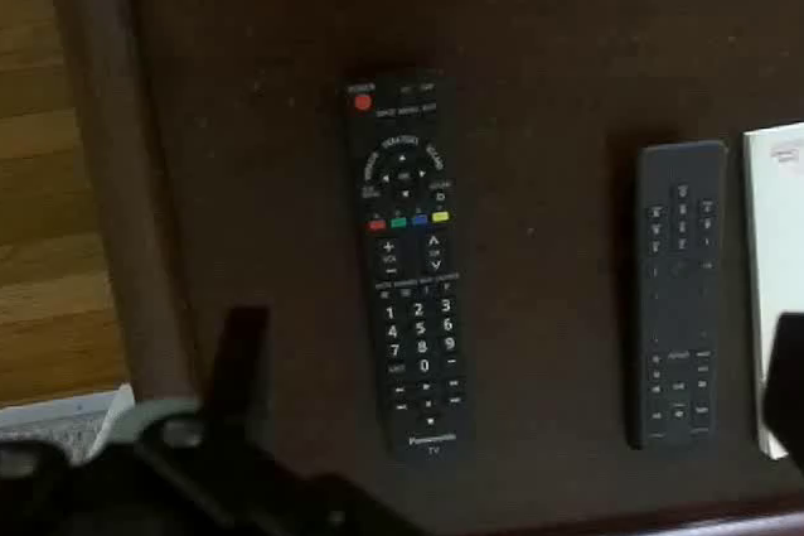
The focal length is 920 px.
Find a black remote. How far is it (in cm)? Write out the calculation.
Pixel: (400, 104)
Opposite edges: (366, 269), (455, 261)
Apparent size = √((455 − 366)² + (269 − 261)²) = 89 px
Actual size ≈ 4.6 cm
Depth = focal length × actual size / apparent size = 920 × 4.6 / 89 = 47.6 cm
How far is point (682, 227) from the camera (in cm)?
47.4
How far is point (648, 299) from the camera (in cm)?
48.5
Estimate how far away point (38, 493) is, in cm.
10.2
